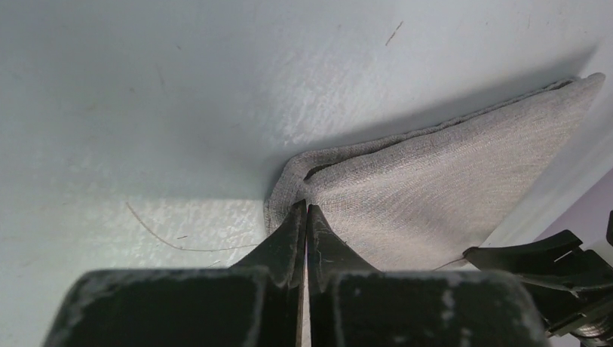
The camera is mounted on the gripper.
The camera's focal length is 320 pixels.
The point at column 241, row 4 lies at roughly 8.3 centimeters from the camera.
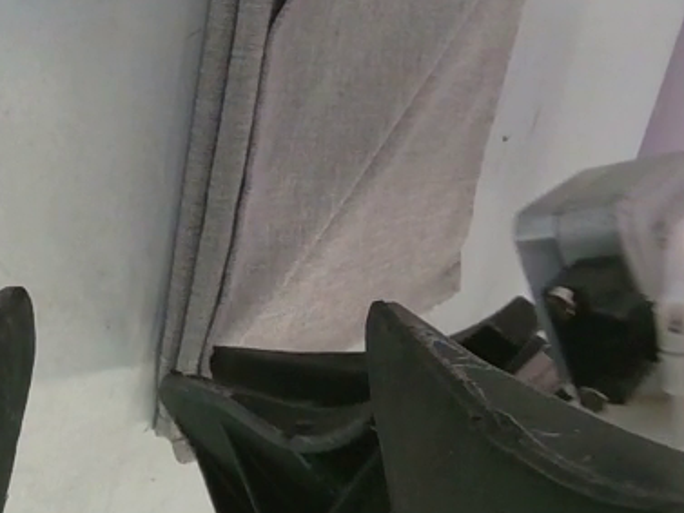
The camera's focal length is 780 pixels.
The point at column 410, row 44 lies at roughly 35.5 centimeters from the camera.
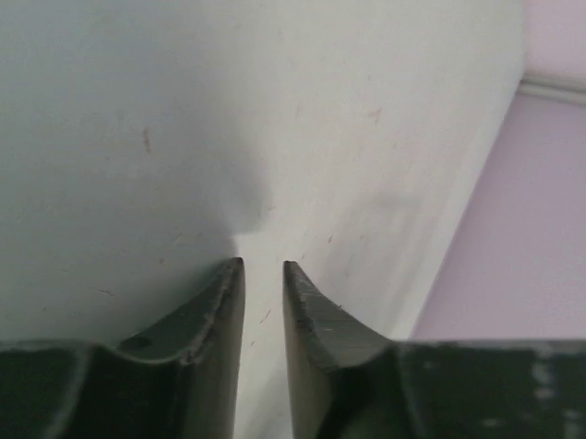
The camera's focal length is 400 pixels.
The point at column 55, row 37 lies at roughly 6.6 centimeters from the camera.
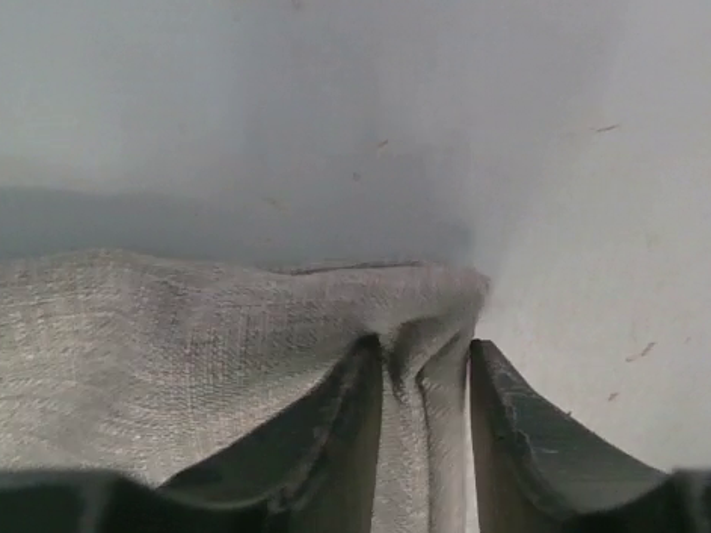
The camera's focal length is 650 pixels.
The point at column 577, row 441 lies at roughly 8.4 centimeters from the camera.
